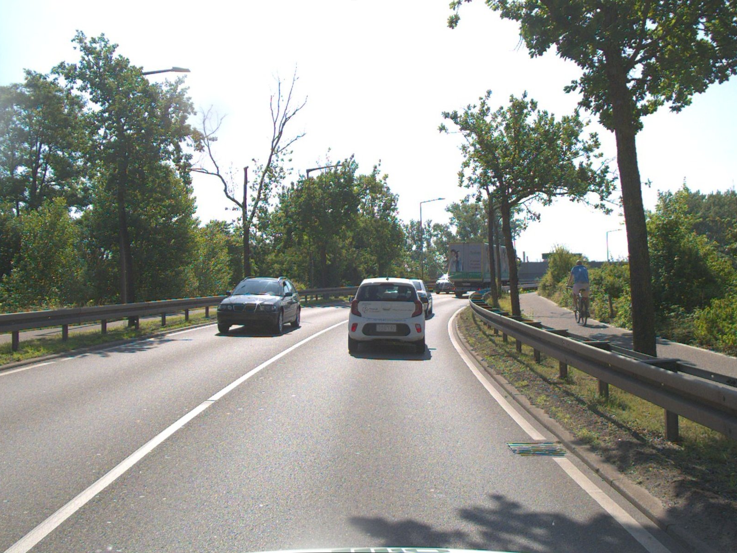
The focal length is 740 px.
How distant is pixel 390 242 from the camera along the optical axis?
214ft

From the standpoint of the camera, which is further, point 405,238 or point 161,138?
point 405,238

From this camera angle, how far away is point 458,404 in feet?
29.2

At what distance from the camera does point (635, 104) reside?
403 inches

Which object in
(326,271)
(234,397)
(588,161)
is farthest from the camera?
(326,271)

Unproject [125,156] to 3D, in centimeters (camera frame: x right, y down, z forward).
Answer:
(-700, -330, 2131)

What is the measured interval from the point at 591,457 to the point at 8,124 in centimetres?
4805

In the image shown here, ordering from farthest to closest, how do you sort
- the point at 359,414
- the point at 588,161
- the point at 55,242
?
the point at 55,242
the point at 588,161
the point at 359,414

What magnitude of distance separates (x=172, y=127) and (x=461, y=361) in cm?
1073

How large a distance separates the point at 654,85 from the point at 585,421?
16.1 feet

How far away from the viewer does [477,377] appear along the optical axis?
1143 centimetres

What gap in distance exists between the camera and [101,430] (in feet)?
24.0

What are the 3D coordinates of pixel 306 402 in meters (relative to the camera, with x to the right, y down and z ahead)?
(-0.75, 1.45, 8.94)

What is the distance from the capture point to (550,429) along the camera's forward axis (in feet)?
24.2

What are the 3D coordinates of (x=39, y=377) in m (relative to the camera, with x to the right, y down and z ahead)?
(-4.80, 1.40, 10.74)

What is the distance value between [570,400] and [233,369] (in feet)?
18.9

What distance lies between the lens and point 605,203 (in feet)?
60.6

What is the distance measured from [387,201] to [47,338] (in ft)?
171

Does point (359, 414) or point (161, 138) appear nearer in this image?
point (359, 414)

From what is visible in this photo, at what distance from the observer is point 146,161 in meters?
21.0

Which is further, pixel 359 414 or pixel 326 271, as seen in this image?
pixel 326 271

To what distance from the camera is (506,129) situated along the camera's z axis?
61.9ft

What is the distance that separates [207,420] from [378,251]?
5344 centimetres
